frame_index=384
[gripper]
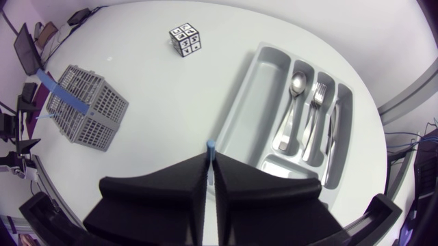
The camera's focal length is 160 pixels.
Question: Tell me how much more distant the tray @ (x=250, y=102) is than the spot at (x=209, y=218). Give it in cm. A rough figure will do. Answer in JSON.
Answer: {"answer_cm": 8}

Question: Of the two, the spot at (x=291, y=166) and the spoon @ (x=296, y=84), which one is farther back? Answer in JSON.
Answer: {"answer": "spoon @ (x=296, y=84)"}

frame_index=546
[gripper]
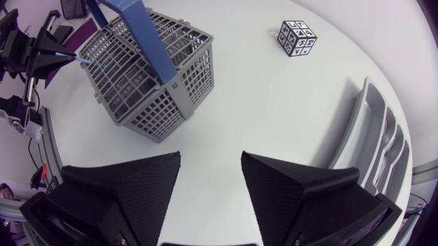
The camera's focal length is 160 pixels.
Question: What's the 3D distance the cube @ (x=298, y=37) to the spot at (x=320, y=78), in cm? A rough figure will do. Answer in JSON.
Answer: {"answer_cm": 10}

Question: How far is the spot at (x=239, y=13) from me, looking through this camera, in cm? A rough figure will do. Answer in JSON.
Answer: {"answer_cm": 37}

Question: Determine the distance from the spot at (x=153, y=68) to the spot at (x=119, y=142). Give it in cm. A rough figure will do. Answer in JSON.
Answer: {"answer_cm": 20}

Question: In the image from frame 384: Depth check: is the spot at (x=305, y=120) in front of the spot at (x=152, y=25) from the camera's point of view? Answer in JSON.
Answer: {"answer": true}

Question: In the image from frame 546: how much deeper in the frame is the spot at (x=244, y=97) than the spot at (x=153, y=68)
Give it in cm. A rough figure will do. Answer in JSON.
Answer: {"answer_cm": 14}

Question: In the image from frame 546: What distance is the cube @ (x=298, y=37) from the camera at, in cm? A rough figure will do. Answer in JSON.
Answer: {"answer_cm": 25}

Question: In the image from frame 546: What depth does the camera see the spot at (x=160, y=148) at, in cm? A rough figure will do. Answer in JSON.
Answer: {"answer_cm": 25}

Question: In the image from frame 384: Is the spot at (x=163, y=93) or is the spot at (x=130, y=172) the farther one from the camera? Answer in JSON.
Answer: {"answer": "spot at (x=163, y=93)"}

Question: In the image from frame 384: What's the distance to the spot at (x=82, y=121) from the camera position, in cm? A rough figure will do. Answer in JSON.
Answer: {"answer_cm": 22}

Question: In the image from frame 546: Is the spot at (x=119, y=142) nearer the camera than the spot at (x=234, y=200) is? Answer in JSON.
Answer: {"answer": false}

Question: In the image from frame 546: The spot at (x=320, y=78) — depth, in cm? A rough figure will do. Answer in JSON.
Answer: {"answer_cm": 28}

